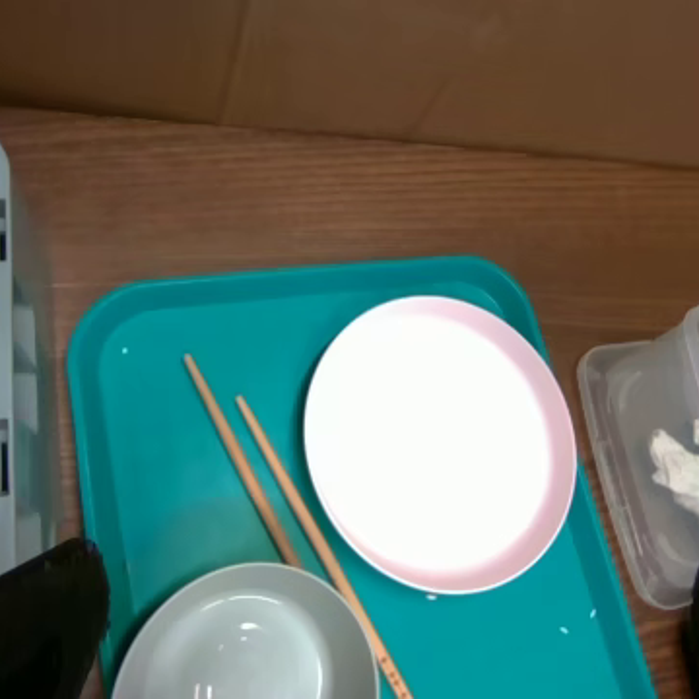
**Question:** In image coordinates, must the plate located at <437, 430> move up or down to reach the teal tray located at <532, 639>?
**Answer:** down

**Question:** Should the gripper move to the right or to the left in order to line up with the teal tray located at <532, 639>?
**Answer:** right

**Question:** In the frame, is the plate located at <437, 430> right or left of the jaws?
**Answer:** right

